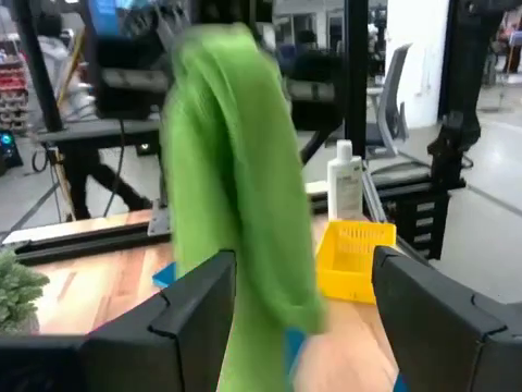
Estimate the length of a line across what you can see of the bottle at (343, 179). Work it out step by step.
Real span: about 6.4 cm
Edges: (327, 180), (361, 179)
Apparent span = sqrt((361 - 327)^2 + (180 - 179)^2) = 34 px
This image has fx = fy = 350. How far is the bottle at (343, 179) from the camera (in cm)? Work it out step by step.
Depth = focal length * real span / apparent span = 350 * 6.4 / 34 = 65.9 cm
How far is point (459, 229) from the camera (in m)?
2.554
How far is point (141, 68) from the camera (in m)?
0.262
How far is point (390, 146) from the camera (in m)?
2.508
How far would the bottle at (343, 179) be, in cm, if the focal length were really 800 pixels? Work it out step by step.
Depth = focal length * real span / apparent span = 800 * 6.4 / 34 = 150.6 cm
